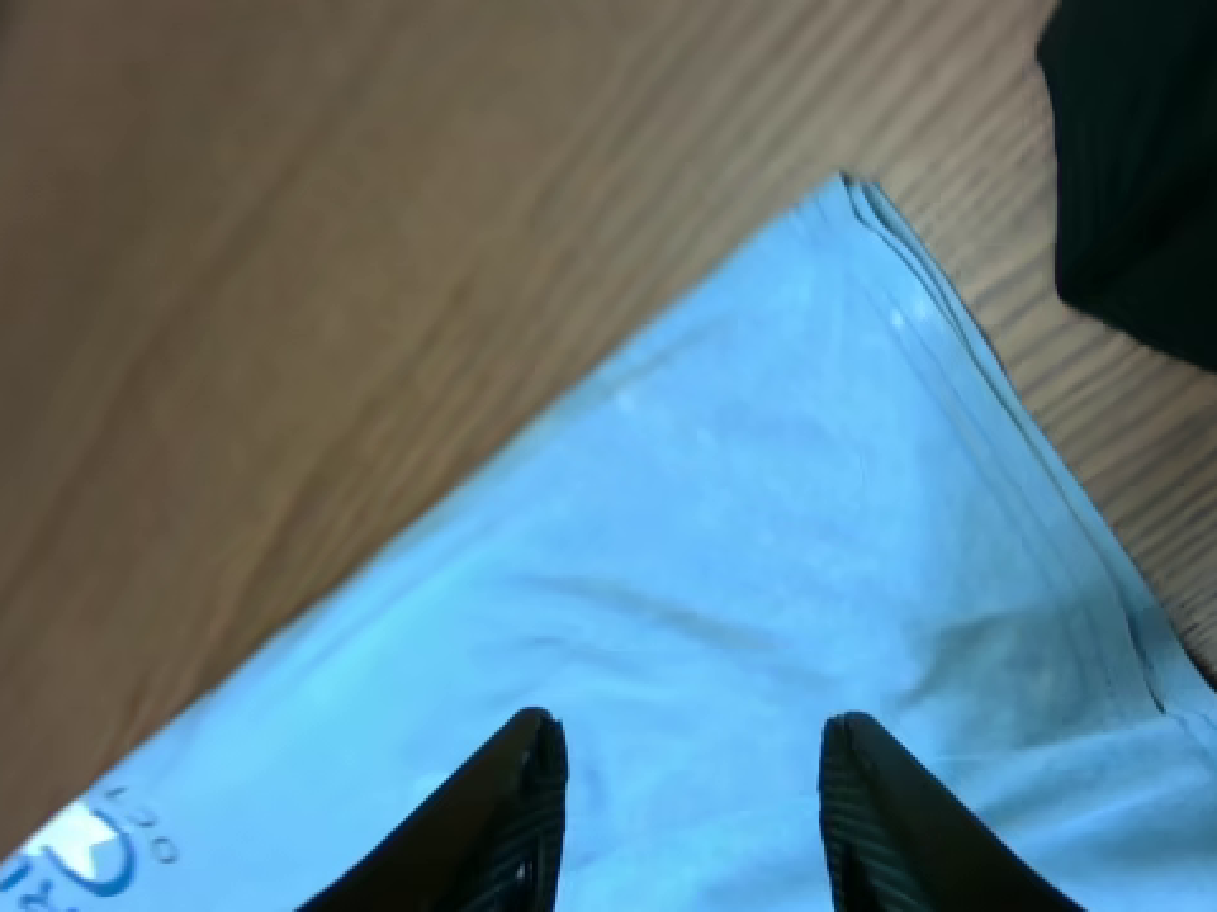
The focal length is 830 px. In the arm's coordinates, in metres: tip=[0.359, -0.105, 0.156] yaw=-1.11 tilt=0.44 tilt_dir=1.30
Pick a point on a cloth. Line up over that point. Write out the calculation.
Cloth: pixel (779, 540)
Where the gripper would land: (873, 494)
Gap right in the image ~ -0.029 m
Gap up in the image ~ -0.017 m
Image right, in the arm's axes = (cos(yaw), sin(yaw)) = (cos(-1.11), sin(-1.11)) = (0.445, -0.896)
Image up, in the arm's axes = (-sin(yaw), cos(yaw)) = (0.896, 0.445)
Move = gap right * image right + gap up * image up = -0.029 * (0.445, -0.896) + (-0.017) * (0.896, 0.445) = (-0.028, 0.018) m
Goal = tip + move = (0.359, -0.105) + (-0.028, 0.018) = (0.331, -0.087) m
Distance to move = sqrt((-0.028)**2 + 0.018**2) = 0.033 m
Lined up already (within 0.02 m)? 0.033 >= 0.02, so no
